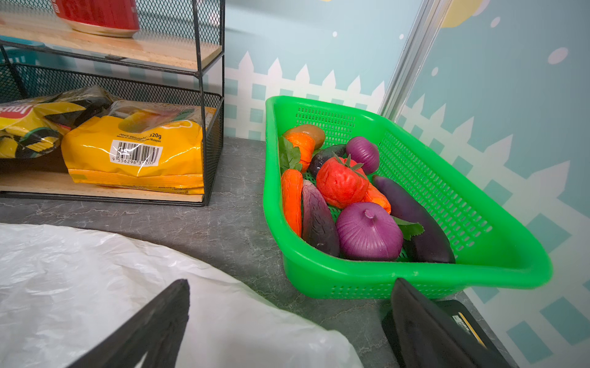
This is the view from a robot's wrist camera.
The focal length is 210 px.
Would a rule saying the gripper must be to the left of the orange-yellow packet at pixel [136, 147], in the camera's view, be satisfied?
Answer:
No
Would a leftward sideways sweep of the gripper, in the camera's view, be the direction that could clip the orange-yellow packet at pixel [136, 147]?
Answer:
Yes
